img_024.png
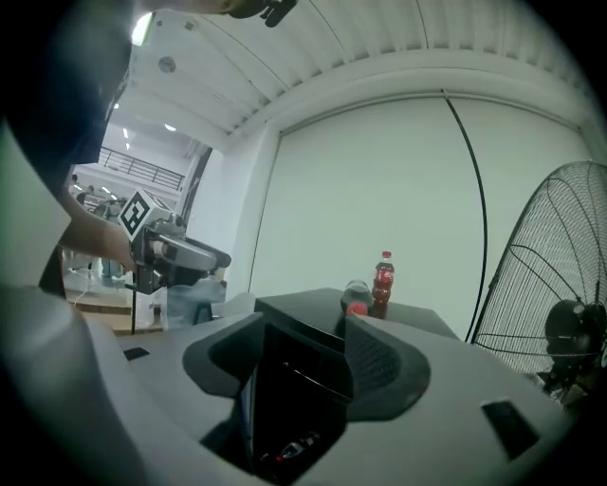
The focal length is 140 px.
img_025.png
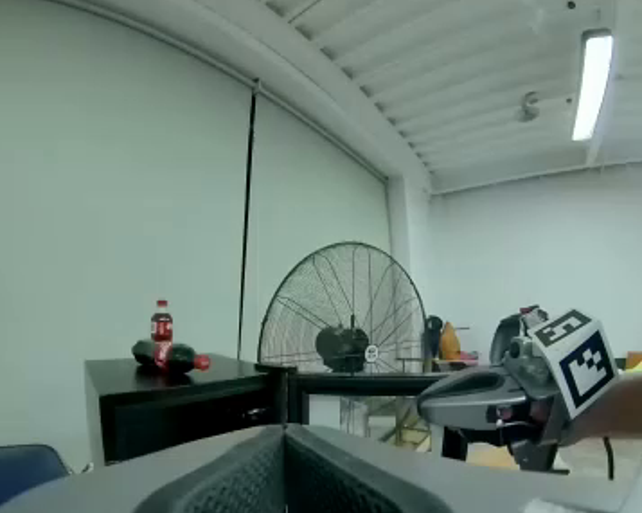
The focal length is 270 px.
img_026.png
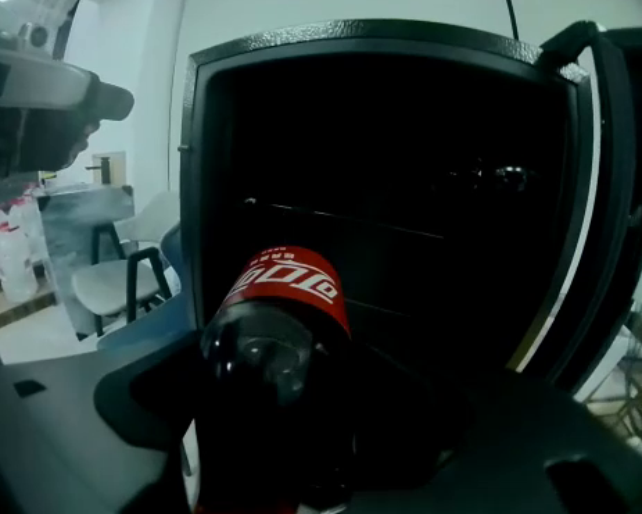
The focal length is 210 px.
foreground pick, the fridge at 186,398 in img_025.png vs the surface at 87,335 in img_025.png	The fridge at 186,398 in img_025.png
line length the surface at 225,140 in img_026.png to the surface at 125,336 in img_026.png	0.7 m
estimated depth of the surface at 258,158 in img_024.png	1.3 m
